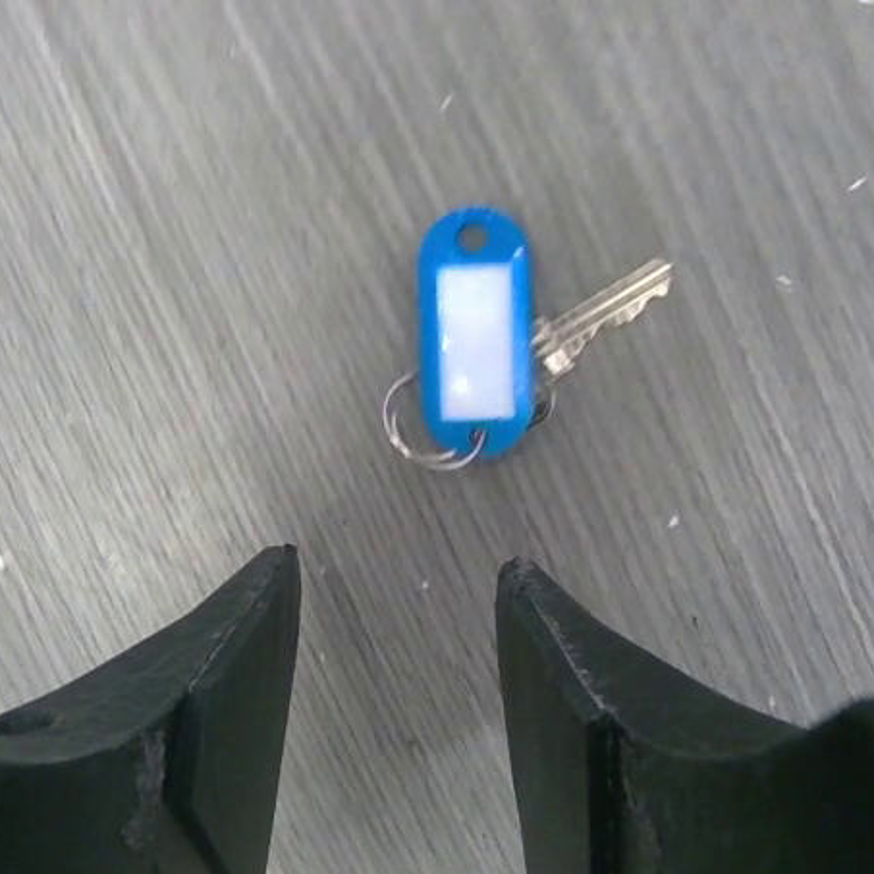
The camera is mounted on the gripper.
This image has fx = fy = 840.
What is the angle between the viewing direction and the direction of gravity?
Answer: 4 degrees
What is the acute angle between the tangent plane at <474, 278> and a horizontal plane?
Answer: 4 degrees
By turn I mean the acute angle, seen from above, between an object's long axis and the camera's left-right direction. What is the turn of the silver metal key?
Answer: 38 degrees
